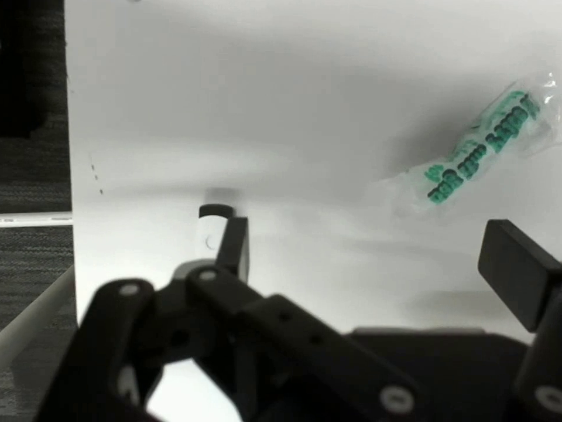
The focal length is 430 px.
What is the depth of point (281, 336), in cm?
8.4
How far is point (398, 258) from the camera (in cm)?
23.7
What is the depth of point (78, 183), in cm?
22.2
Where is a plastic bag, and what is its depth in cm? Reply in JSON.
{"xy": [514, 128], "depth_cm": 19.9}
